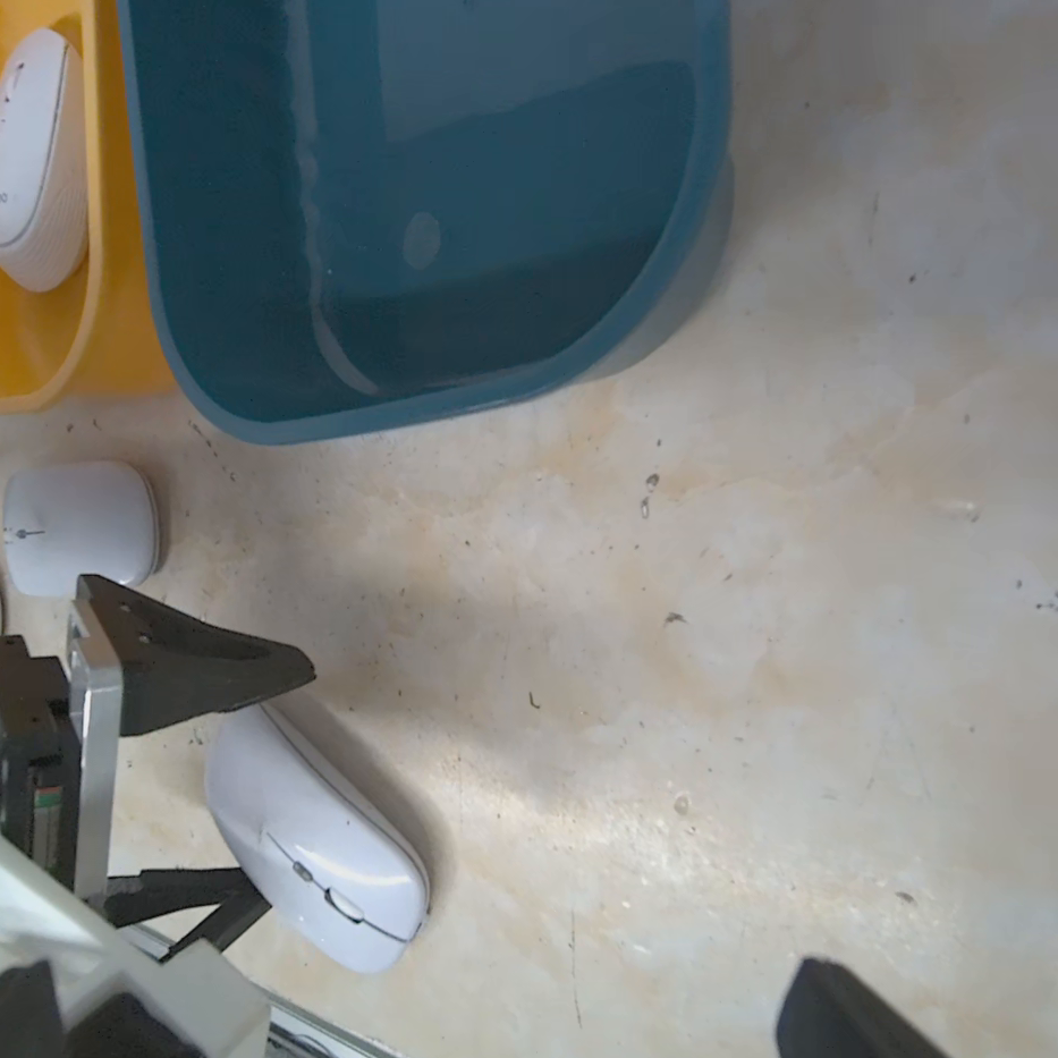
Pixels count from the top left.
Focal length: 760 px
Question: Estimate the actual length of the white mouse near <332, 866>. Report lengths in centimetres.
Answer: 10.1 centimetres

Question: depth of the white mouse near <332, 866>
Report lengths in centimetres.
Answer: 27.5 centimetres

